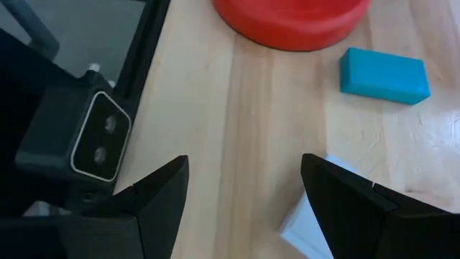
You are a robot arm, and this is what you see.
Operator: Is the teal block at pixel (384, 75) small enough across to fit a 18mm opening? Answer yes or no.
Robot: No
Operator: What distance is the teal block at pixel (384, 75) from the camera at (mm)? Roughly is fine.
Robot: Estimated at 179mm.
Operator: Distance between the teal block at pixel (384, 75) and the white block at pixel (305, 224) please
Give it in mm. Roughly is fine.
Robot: That's roughly 129mm.
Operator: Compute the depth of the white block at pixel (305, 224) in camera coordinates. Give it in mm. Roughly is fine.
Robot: It's roughly 137mm from the lens.
